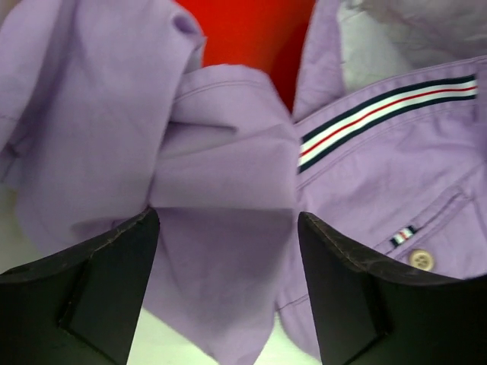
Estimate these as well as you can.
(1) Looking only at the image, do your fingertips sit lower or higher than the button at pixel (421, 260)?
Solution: The fingertips are higher in the image.
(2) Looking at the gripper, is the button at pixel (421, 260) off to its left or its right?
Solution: My answer: right.
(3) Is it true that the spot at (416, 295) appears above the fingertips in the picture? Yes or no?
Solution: No.
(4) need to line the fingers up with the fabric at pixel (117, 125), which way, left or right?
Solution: Should be left.
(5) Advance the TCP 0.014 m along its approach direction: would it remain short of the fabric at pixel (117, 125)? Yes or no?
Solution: yes
